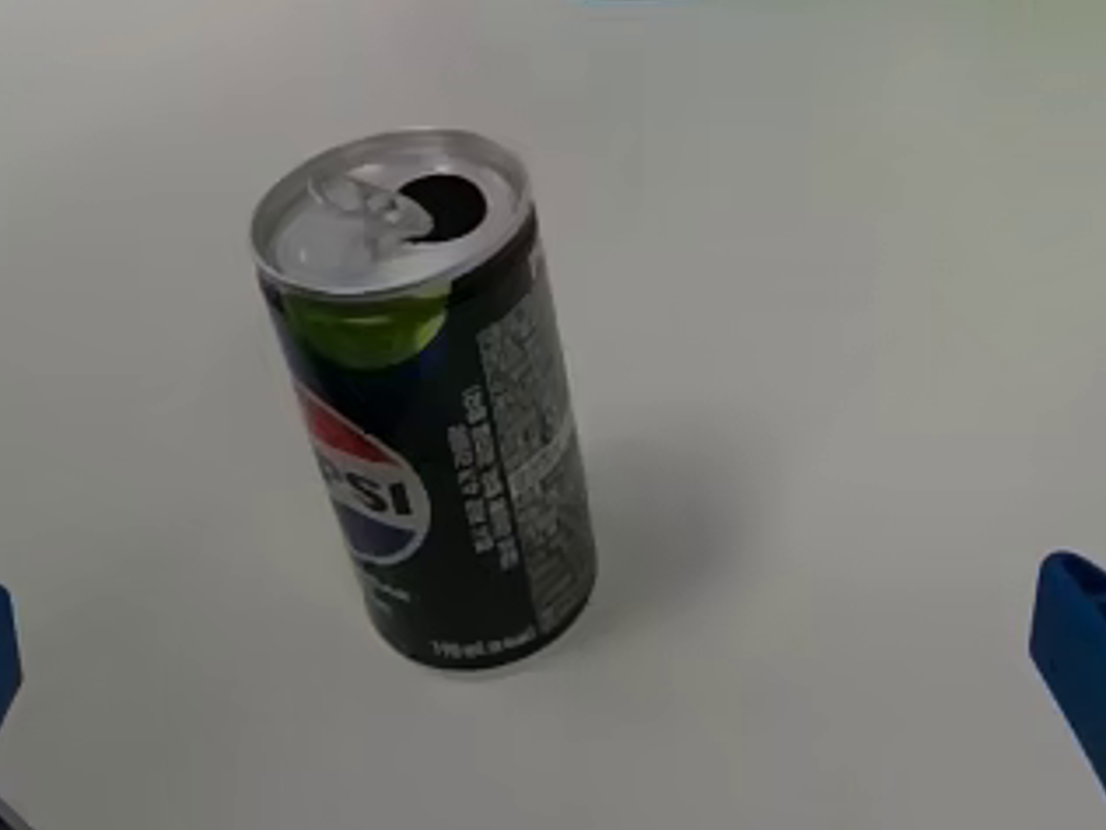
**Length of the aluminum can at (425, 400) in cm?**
A ruler laid along the aluminum can at (425, 400) would read about 11.2cm.

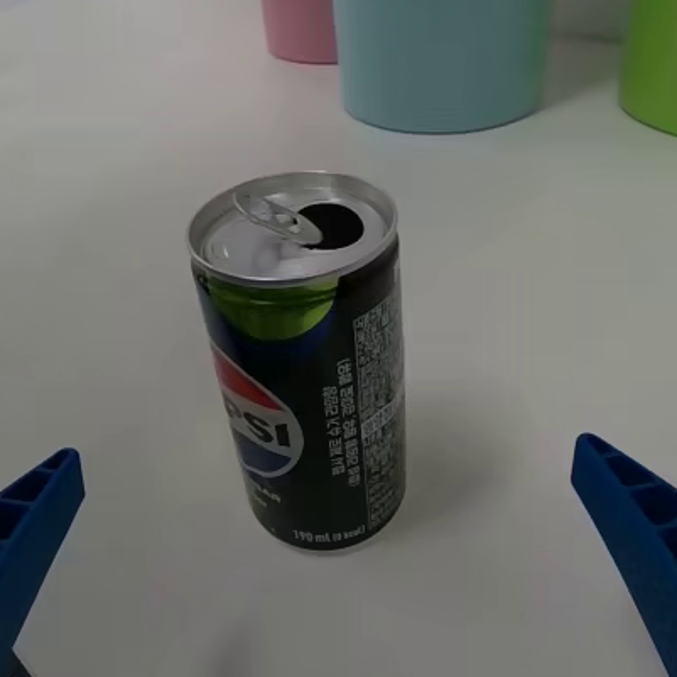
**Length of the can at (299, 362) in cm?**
A ruler laid along the can at (299, 362) would read about 11.0cm.

